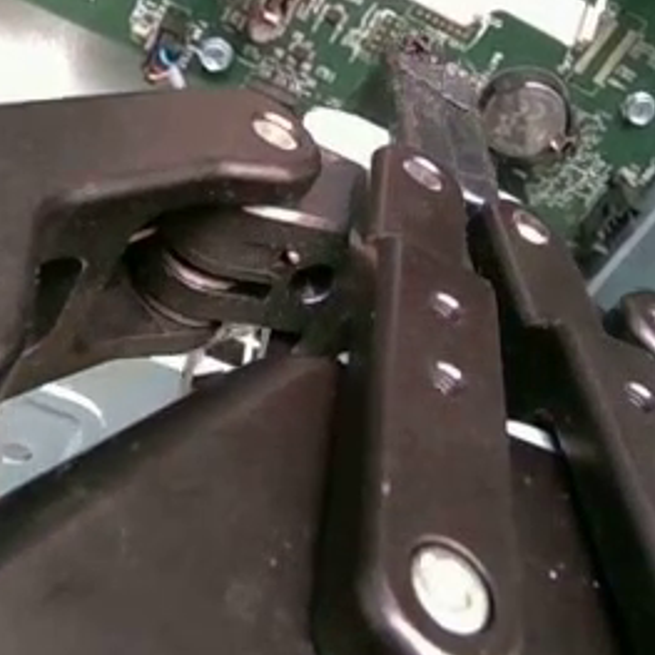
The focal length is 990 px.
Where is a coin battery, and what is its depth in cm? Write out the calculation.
Position in the image: (534, 113)
Opposite edges: (526, 68), (526, 163)
Span in the image = 163 − 68 = 95 px
Real span ≈ 2.4 cm
Distance = focal length × real span ÷ span in the image = 990 × 2.4 ÷ 95 = 25.0 cm
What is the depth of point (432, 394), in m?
0.08
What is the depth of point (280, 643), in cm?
6.1
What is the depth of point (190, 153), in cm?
10.3
